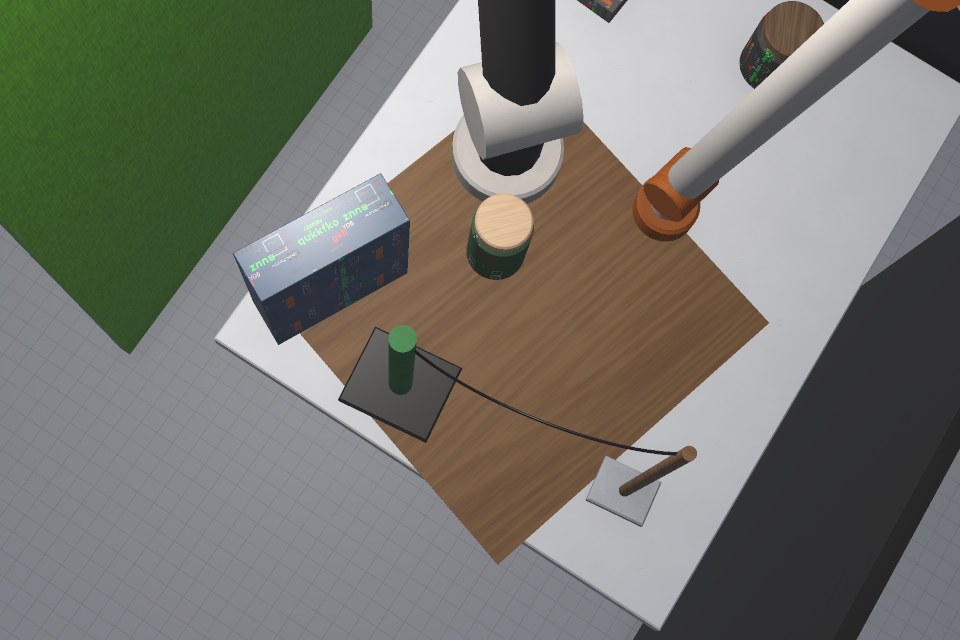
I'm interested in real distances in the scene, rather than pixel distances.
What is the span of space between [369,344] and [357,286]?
0.072m

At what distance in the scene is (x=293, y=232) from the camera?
1.232 metres

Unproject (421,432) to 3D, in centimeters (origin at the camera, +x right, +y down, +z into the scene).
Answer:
(-6.4, 12.2, 137.4)

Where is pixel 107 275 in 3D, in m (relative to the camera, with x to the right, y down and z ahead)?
(-0.570, -0.068, 1.935)

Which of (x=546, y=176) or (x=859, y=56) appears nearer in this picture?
(x=859, y=56)

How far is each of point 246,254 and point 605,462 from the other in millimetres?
452

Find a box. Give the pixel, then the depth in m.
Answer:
(327, 258), 1.228 m

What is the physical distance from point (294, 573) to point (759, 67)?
1.217 metres

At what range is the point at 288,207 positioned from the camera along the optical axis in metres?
2.346

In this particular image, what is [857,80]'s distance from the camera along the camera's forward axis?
5.012 ft

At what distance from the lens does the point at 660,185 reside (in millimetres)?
1349

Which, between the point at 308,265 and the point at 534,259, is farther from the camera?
the point at 534,259

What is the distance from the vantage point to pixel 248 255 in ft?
4.015

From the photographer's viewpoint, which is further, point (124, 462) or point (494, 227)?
point (124, 462)

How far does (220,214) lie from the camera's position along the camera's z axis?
2.265m

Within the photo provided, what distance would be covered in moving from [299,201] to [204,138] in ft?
1.302

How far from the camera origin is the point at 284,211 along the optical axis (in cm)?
234.4

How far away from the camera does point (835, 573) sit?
1.350 metres
